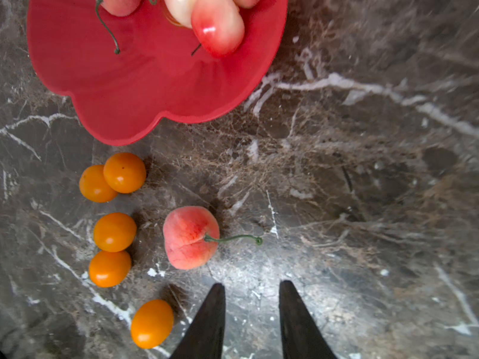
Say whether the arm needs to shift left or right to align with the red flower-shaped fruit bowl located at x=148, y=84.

left

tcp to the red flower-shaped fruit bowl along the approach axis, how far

12.0 centimetres

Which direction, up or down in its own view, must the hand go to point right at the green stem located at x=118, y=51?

up

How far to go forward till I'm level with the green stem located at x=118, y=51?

14.3 centimetres

